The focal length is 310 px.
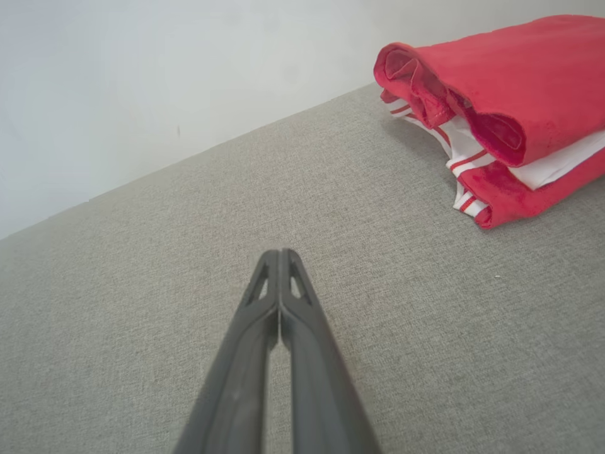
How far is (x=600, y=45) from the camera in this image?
0.18 metres

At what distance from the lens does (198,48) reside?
52.2 centimetres

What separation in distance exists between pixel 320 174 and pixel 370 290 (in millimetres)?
130

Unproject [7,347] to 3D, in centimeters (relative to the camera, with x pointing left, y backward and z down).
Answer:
(24.2, -23.0, 9.8)

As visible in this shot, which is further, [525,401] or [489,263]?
[489,263]

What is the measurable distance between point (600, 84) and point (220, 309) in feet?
0.81

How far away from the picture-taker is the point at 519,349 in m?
0.14

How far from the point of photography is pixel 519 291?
0.512ft

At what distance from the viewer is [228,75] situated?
55.2cm

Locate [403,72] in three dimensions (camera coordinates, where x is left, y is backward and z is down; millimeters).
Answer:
(-76, -245, -117)

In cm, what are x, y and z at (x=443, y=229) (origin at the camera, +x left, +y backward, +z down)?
(-8.7, -19.5, 0.1)

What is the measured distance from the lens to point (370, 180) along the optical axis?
24.8cm

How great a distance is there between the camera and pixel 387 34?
56.0cm

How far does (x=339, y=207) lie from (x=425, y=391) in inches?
5.37

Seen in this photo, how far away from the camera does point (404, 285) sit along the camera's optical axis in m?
0.17

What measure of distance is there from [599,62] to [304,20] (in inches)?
18.10

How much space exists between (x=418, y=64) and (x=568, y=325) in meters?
0.18

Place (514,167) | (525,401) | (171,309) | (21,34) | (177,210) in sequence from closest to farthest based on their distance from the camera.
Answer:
(525,401) → (514,167) → (171,309) → (177,210) → (21,34)

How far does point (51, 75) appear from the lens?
50.1 cm

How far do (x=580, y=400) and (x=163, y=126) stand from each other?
643mm

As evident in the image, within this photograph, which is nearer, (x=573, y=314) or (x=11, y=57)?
(x=573, y=314)

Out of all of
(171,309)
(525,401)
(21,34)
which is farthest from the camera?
(21,34)

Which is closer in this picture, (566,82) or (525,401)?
(525,401)
